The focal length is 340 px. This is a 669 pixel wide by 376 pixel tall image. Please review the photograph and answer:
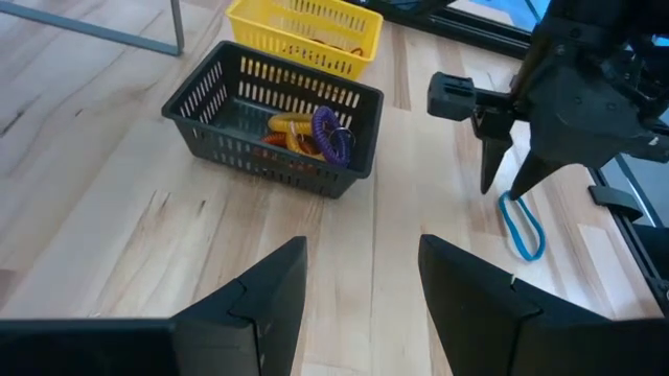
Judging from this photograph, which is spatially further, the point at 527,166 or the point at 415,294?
the point at 527,166

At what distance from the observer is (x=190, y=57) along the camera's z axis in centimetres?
36.5

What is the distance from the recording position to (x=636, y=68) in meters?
0.209

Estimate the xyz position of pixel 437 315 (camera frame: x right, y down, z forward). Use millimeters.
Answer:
(28, 34, 92)

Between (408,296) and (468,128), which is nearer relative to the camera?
(408,296)

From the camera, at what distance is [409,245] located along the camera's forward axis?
28.4 centimetres

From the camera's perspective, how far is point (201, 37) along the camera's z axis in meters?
0.393

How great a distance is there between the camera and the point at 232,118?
32.2 cm

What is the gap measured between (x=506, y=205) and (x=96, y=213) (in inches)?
14.08

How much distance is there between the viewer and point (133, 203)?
0.817 ft

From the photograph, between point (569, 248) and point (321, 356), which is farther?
point (569, 248)

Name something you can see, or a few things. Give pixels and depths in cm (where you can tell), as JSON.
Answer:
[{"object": "yellow bin", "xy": [303, 33]}, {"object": "black bin", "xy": [274, 118], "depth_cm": 30.6}]

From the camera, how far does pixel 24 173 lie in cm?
24.3

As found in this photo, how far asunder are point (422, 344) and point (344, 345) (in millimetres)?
57

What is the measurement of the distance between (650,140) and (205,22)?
0.447 m

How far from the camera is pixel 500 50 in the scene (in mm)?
553

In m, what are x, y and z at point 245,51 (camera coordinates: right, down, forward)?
(-0.083, -0.127, 0.306)

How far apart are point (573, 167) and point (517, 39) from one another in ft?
0.906
